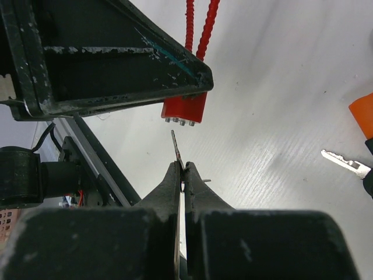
From the camera, the surface at (59, 123) is more distant than the surface at (176, 185) by 41.6 centimeters.
The distance between the camera and the surface at (18, 64) comes out to 8.1 centimeters.
From the viewpoint of this photo, the surface at (105, 14) is 10.3 centimeters away.
The range from the camera to the surface at (287, 84) is 18.8 centimeters.
The surface at (282, 54) sits 19.2 centimeters from the camera.
The depth of the surface at (319, 67) is 17.2 centimeters.
